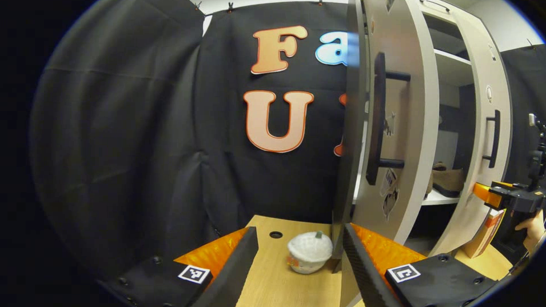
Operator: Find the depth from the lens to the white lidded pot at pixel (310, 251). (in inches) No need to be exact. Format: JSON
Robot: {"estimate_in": 18}
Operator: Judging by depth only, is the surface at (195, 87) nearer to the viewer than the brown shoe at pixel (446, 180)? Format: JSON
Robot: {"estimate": false}
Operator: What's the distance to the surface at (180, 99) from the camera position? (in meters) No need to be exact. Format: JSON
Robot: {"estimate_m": 0.83}
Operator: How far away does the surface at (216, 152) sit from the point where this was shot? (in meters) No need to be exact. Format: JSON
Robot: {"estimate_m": 0.97}
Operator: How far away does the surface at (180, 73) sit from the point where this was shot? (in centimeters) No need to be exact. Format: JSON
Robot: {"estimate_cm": 82}
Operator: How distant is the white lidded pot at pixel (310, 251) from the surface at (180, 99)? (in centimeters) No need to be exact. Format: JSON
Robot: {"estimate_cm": 95}
